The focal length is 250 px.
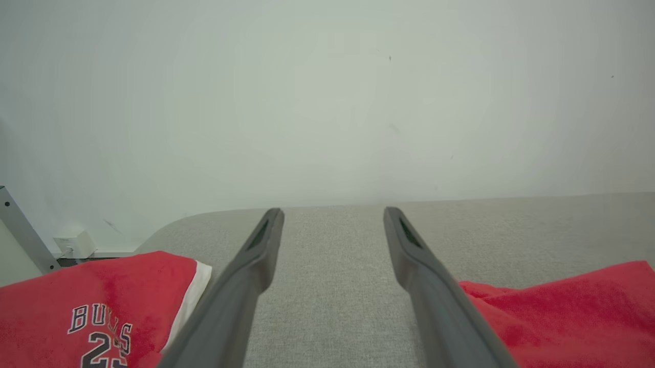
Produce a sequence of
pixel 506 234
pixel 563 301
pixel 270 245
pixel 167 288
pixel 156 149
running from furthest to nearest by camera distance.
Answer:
1. pixel 156 149
2. pixel 506 234
3. pixel 167 288
4. pixel 563 301
5. pixel 270 245

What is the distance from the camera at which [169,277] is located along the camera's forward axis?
256 mm

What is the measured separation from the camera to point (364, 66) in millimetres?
590

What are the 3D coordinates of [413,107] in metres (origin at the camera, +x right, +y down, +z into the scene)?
(0.209, -0.224, 0.630)

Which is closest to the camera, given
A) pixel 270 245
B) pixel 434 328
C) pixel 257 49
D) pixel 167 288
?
pixel 434 328

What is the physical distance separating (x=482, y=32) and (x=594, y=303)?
0.603m

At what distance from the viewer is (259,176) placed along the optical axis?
0.718 m

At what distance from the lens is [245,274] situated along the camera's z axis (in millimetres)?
73

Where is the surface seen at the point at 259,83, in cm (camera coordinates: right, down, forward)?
(-17.4, -27.5, 60.8)

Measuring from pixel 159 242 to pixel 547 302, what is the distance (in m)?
0.513

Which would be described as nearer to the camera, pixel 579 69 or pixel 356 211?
pixel 356 211

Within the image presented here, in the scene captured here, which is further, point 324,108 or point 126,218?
point 126,218

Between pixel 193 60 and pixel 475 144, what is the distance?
74.6 cm

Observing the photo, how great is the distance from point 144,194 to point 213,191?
219 mm

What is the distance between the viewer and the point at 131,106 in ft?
2.073

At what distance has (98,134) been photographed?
664mm

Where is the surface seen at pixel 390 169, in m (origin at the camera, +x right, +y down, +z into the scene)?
(0.170, -0.075, 0.707)

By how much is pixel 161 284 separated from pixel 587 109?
97.5cm

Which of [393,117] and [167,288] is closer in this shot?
[167,288]

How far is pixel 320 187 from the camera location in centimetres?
73.4

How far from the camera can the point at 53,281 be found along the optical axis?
0.204 m

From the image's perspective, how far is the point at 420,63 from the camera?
0.586 meters

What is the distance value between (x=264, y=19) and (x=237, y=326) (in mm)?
661
